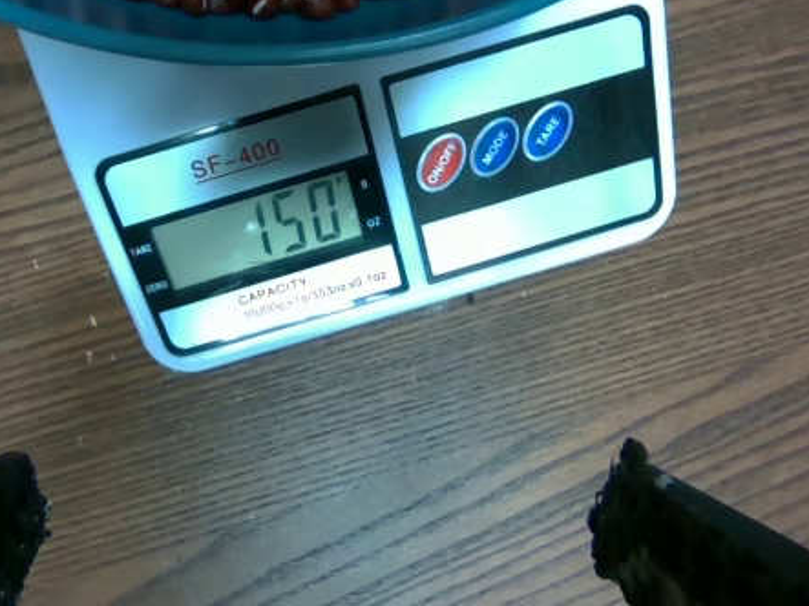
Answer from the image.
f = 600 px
1. Estimate the distance between the fingertips and the scale at <316, 196>.
About 8.0 centimetres.
2. What is the depth value of the display at <276, 225>?
About 15.5 centimetres.
3. how far is the display at <276, 225> off the gripper centerline, left or right?
Left: 1.4 centimetres.
